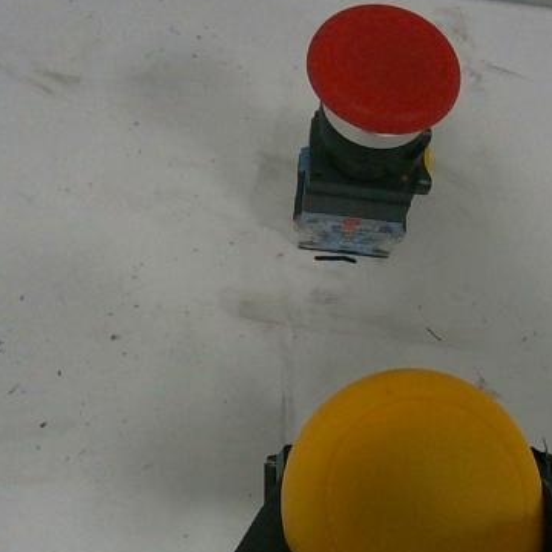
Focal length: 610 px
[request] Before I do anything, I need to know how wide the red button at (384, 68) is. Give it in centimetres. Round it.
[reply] roughly 4 cm
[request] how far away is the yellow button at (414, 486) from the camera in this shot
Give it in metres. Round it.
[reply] roughly 0.08 m
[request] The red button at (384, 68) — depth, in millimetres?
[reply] roughly 152 mm
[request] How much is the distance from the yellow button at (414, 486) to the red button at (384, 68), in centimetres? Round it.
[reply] roughly 11 cm
